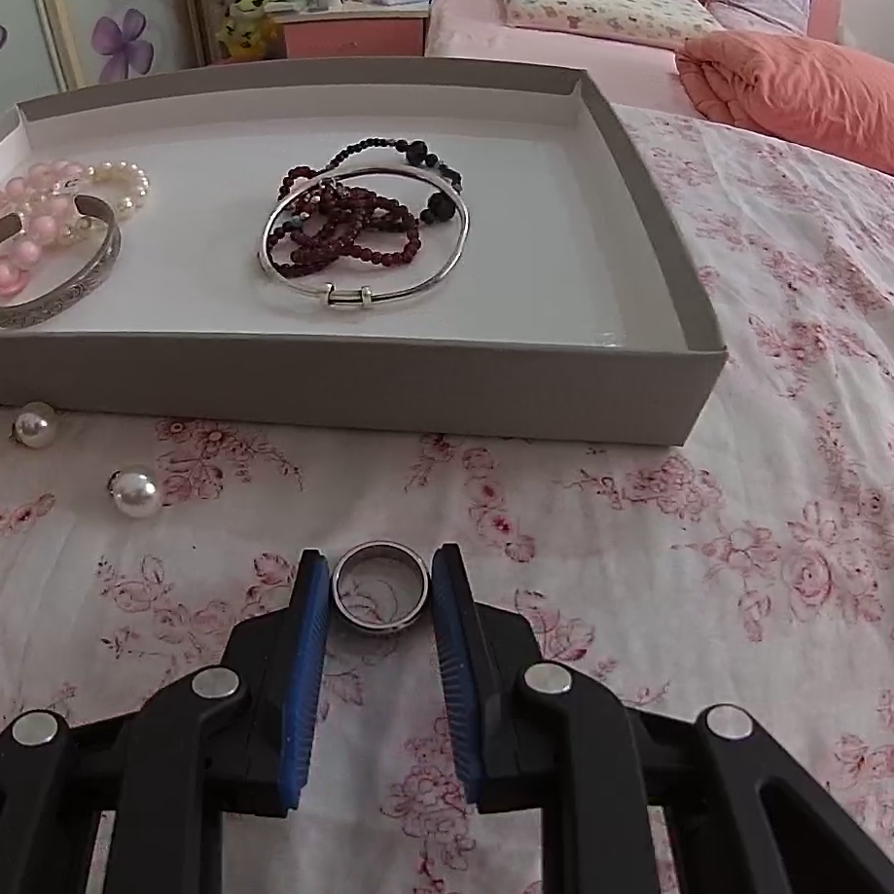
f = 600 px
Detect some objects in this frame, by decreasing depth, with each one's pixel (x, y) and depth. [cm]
- pink nightstand: [360, 29], 154.5 cm
- pearl earring: [35, 427], 15.1 cm
- pearl earring: [134, 491], 13.6 cm

